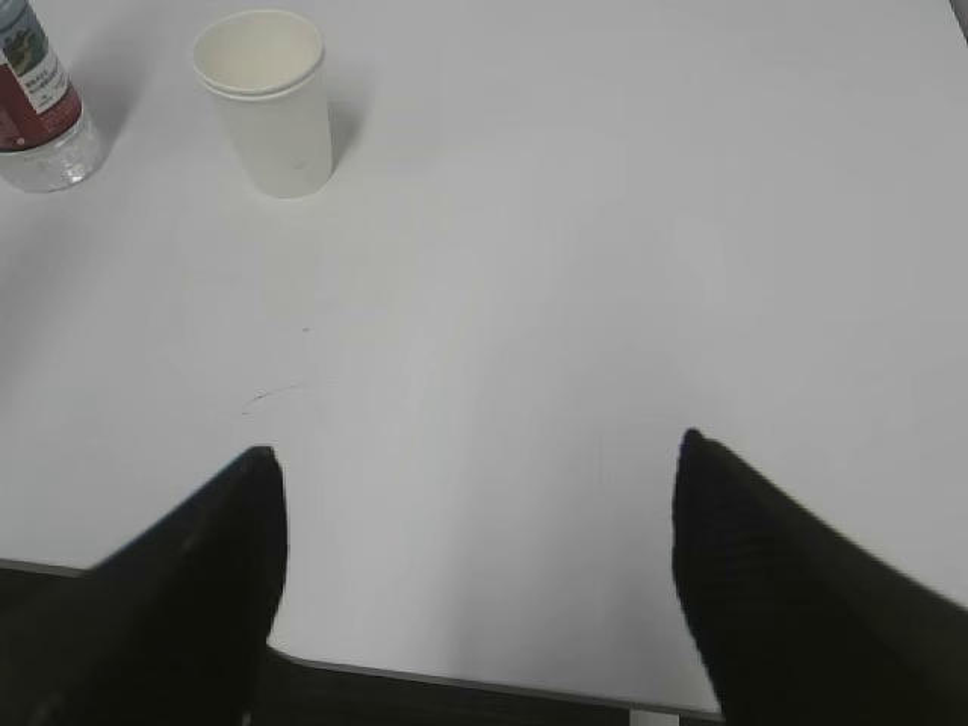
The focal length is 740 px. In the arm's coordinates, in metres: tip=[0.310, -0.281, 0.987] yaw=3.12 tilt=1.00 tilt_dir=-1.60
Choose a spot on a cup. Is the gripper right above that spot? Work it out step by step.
Cup: at (268, 102)
Where the gripper would land: (470, 688)
Gap right in the image ~ -0.106 m
Gap up in the image ~ 0.280 m
Image right, in the arm's axes = (cos(yaw), sin(yaw)) = (cos(3.12), sin(3.12)) = (-1.000, 0.022)
Image up, in the arm's axes = (-sin(yaw), cos(yaw)) = (-0.022, -1.000)
Move = gap right * image right + gap up * image up = -0.106 * (-1.000, 0.022) + 0.280 * (-0.022, -1.000) = (0.100, -0.282) m
New position = tip + move = (0.310, -0.281) + (0.100, -0.282) = (0.410, -0.563) m
Length of the move = sqrt(0.100**2 + (-0.282)**2) = 0.299 m
Lined up (within 0.02 m)? 0.299 >= 0.02, so no
